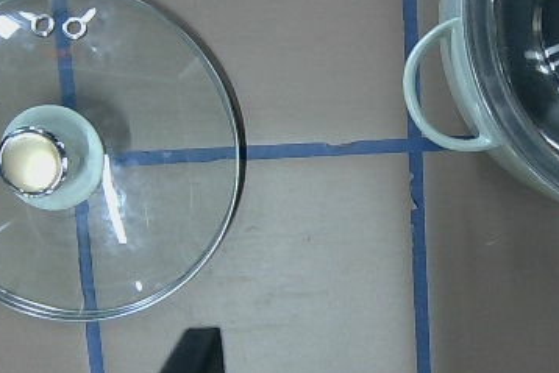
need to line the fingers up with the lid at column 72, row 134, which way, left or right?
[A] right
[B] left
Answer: B
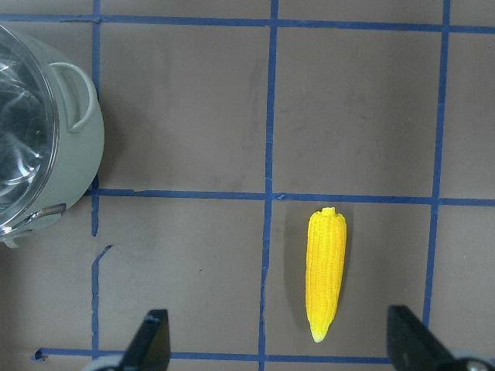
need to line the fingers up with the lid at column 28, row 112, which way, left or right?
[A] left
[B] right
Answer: A
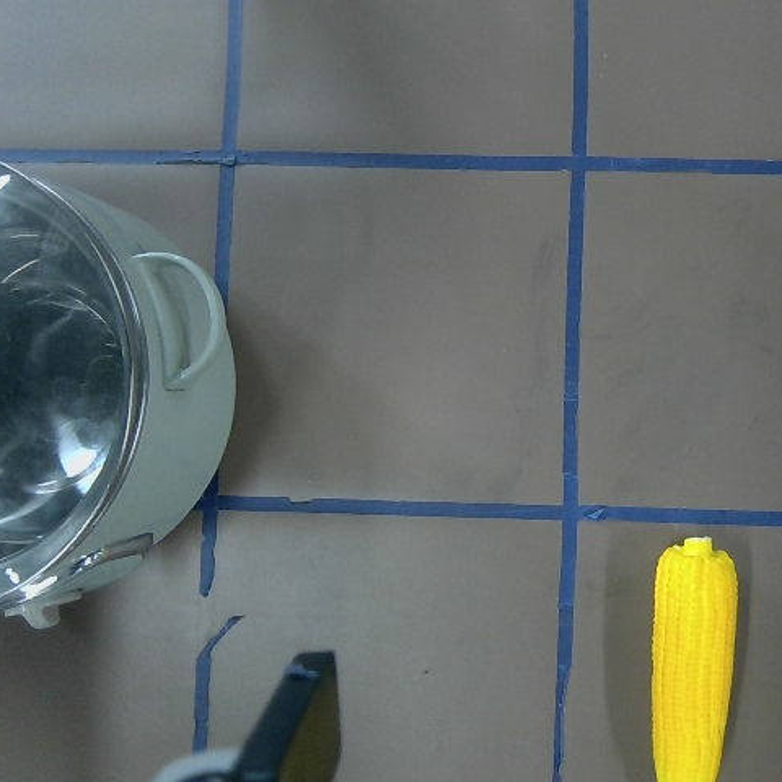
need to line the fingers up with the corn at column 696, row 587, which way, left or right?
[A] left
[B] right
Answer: B
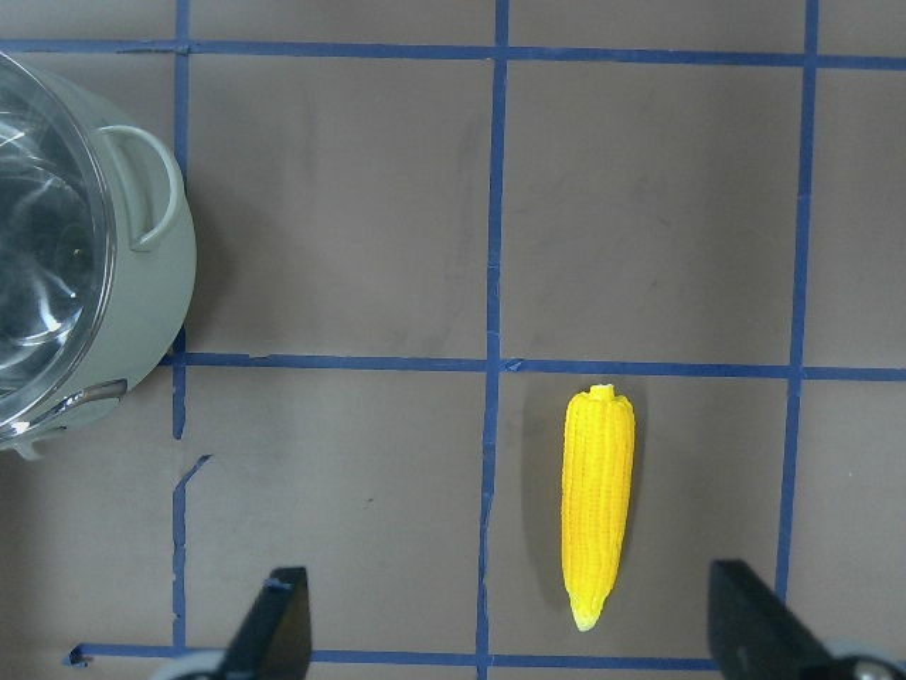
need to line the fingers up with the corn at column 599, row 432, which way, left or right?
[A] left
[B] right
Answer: B
